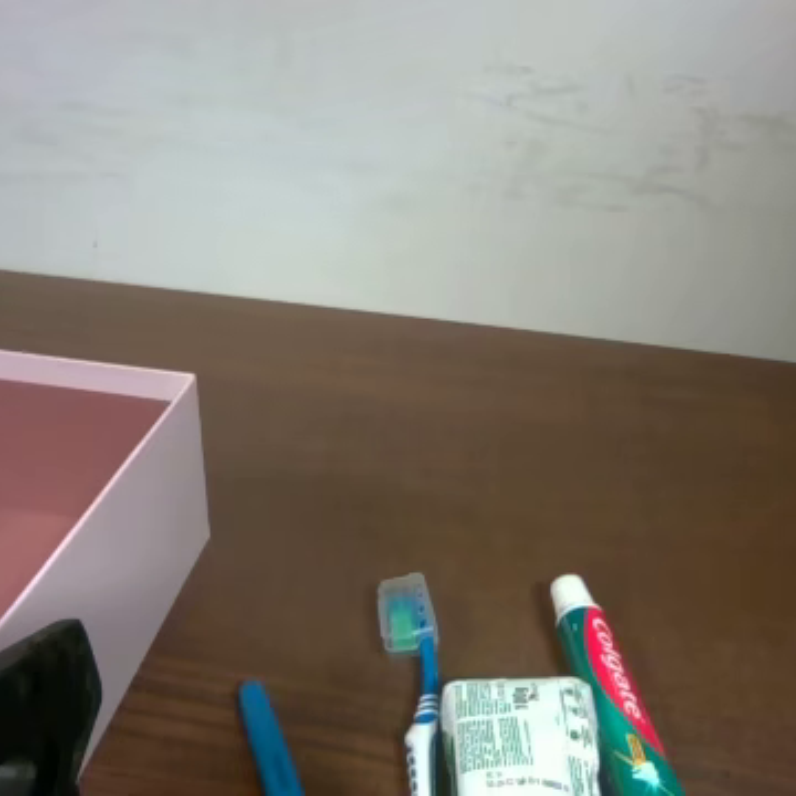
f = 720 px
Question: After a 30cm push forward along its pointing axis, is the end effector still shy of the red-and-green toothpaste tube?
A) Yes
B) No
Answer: B) No

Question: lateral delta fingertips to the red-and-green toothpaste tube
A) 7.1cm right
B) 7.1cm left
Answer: A) 7.1cm right

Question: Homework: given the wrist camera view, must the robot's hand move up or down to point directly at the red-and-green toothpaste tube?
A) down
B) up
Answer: A) down

